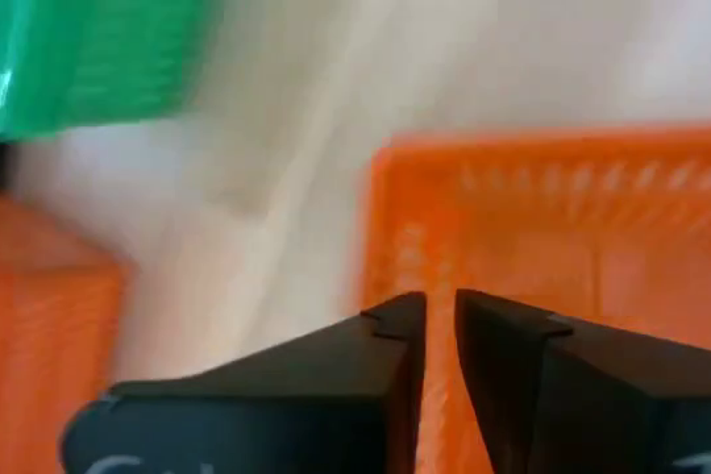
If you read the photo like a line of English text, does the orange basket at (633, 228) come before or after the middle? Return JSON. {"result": "after"}
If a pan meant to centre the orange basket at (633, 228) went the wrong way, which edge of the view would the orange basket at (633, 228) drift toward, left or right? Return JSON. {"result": "right"}
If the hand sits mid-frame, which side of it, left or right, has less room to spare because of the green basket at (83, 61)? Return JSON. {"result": "left"}
